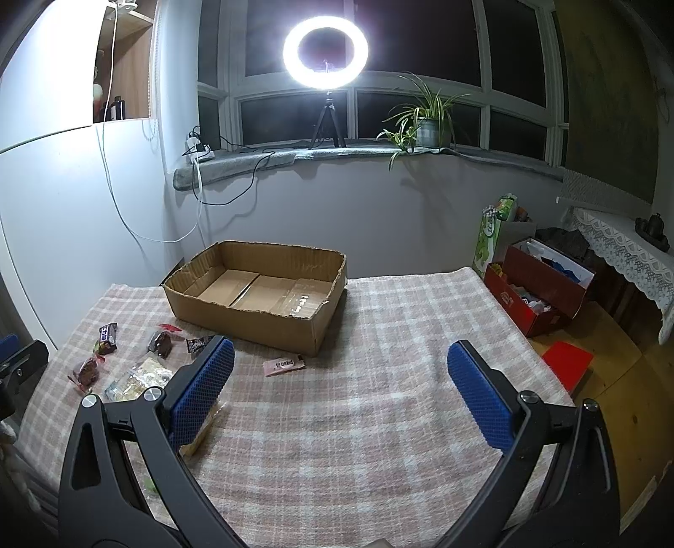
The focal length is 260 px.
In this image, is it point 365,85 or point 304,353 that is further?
point 365,85

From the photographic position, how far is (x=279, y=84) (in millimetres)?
1196

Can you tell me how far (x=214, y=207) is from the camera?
0.780m

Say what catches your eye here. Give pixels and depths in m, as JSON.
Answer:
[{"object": "small pink wrapper", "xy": [283, 364], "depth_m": 0.292}, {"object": "worktop", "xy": [379, 379], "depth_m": 0.273}]

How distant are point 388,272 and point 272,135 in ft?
3.561

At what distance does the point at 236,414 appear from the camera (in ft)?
0.749

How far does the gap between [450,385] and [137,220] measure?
0.821 meters

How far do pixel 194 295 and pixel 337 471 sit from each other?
36.1 cm

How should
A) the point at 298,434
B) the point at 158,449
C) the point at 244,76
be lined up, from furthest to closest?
the point at 244,76 > the point at 298,434 > the point at 158,449

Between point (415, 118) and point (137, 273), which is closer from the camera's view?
point (137, 273)

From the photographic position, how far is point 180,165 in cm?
77.7

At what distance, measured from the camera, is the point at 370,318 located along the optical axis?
368mm

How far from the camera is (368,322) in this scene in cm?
36.0

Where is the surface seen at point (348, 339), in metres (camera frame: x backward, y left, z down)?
(-0.333, -0.013, 0.095)

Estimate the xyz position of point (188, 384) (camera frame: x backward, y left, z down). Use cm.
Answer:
(-7.1, 5.1, 4.0)

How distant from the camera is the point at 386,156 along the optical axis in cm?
73.8

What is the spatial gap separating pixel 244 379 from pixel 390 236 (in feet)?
2.286

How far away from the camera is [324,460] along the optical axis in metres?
0.187
